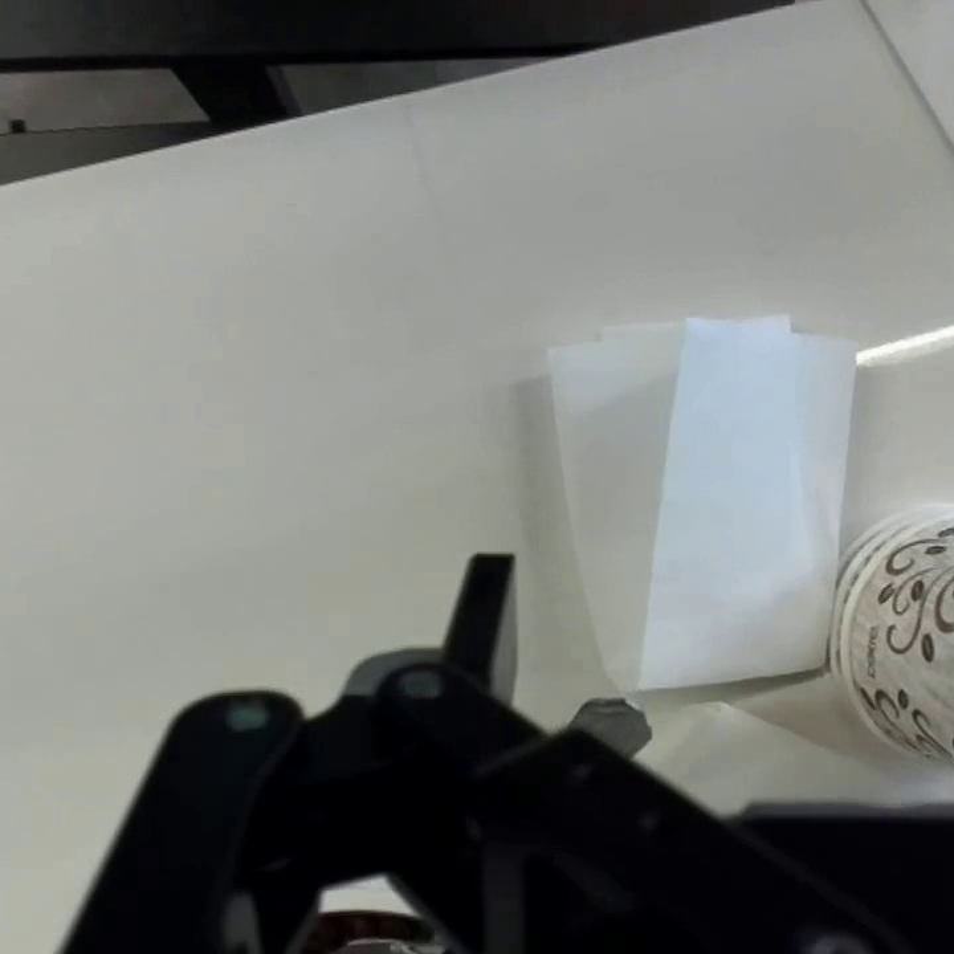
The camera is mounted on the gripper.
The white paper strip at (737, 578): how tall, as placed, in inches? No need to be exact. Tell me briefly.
It's 2 in tall.
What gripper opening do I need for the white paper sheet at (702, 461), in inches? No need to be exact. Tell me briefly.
4 in or so.
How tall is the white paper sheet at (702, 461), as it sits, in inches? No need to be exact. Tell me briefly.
It's 2 in tall.
